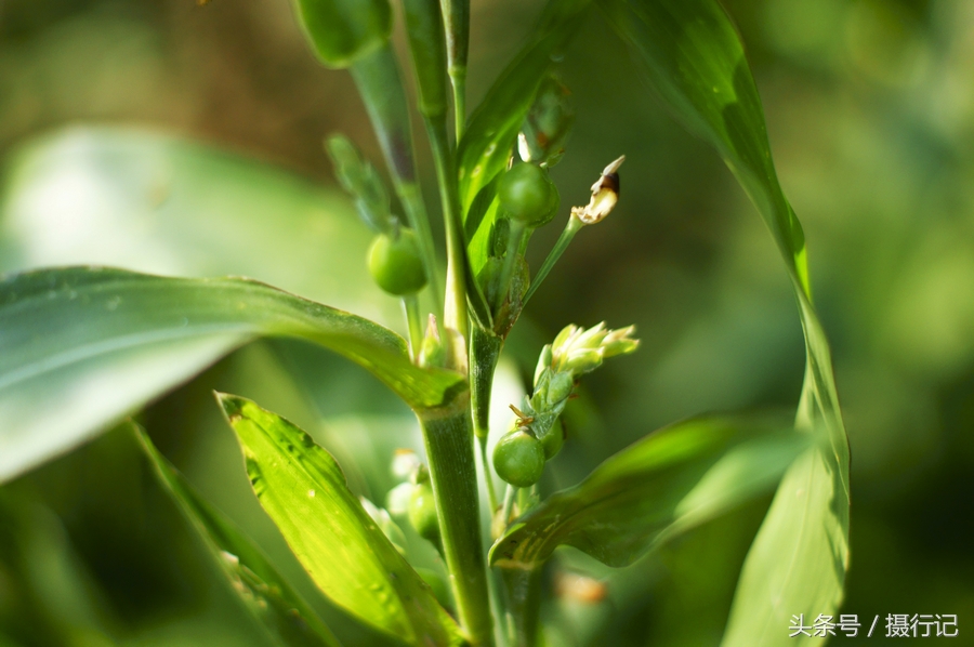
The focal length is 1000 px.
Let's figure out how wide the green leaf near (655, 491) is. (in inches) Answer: 0.6 inches
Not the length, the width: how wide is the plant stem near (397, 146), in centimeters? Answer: 0.4 centimeters
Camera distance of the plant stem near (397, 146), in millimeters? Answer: 129 millimeters
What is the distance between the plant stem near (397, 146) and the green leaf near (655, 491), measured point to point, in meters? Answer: 0.064 meters
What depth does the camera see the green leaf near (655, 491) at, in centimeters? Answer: 14.9 centimeters
